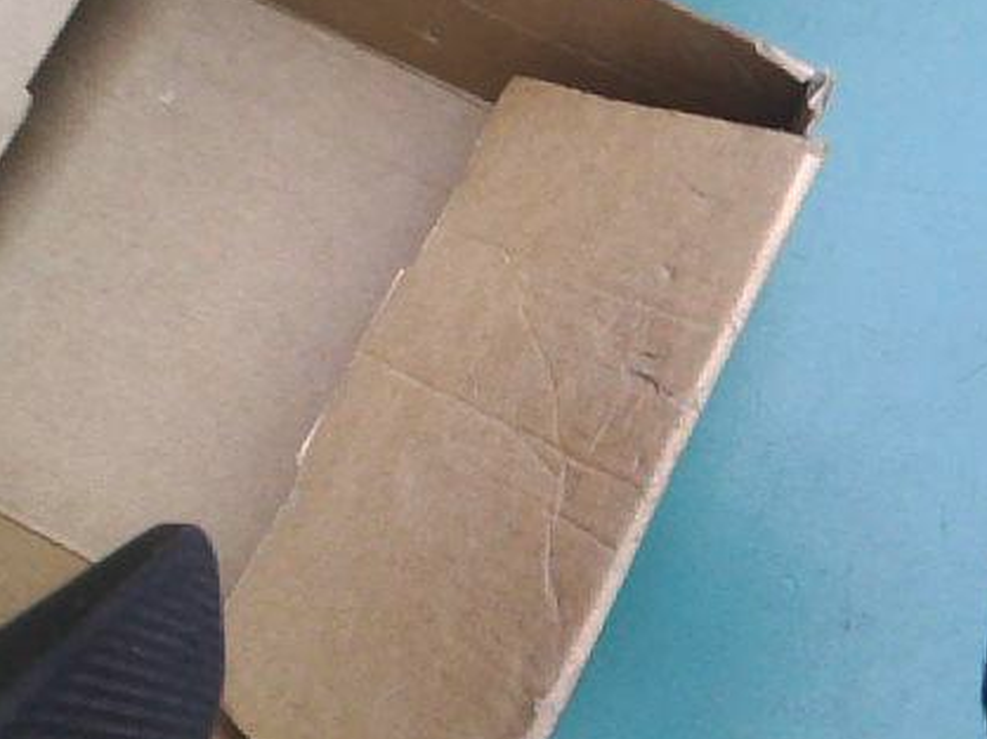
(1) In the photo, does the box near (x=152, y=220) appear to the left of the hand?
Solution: Yes
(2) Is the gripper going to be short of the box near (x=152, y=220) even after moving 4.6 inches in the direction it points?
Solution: Yes
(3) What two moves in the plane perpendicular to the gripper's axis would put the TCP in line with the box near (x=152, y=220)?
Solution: Left 5.5 inches; down 1.2 inches
